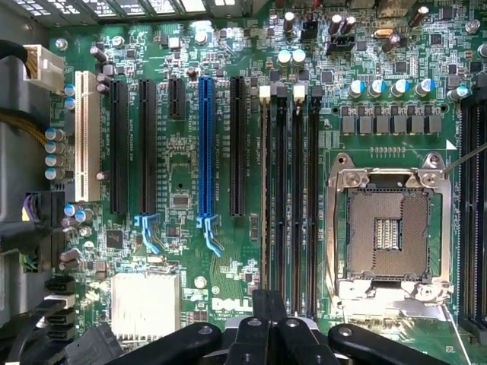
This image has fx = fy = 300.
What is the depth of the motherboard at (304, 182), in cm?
19.9
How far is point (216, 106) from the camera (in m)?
0.202
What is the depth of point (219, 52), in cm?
20.2
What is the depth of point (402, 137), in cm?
19.0
